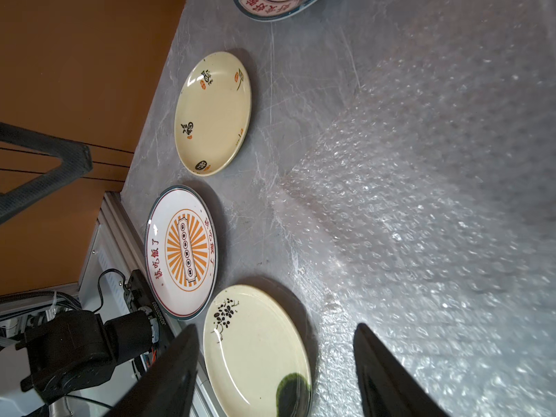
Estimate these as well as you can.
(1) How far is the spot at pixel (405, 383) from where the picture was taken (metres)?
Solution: About 0.066 metres
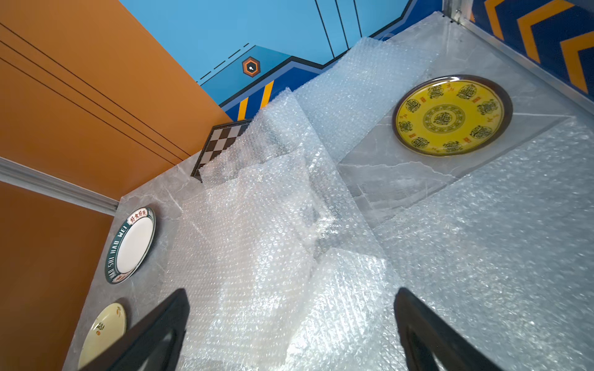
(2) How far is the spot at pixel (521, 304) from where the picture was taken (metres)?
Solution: About 0.219 metres
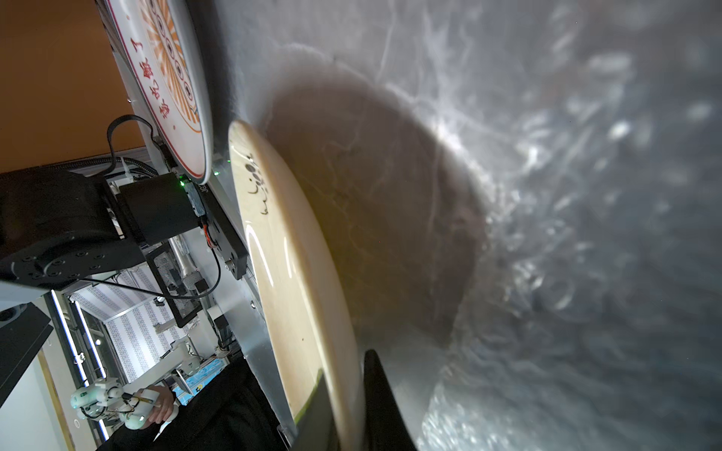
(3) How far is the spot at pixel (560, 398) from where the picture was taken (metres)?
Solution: About 0.068 metres
